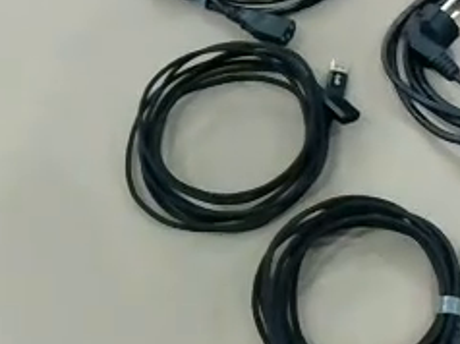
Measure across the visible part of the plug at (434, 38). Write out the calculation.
Actual size ≈ 3.7 cm
Edges: (406, 38), (455, 38)
Apparent size = 455 − 406 = 49 px
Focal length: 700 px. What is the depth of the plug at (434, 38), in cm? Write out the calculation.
Distance = focal length × actual size / apparent size = 700 × 3.7 / 49 = 52.9 cm
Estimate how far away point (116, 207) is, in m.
0.512
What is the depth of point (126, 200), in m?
0.515
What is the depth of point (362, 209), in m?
0.463
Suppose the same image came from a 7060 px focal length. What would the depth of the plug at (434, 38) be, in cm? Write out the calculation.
Distance = focal length × actual size / apparent size = 7060 × 3.7 / 49 = 533.1 cm
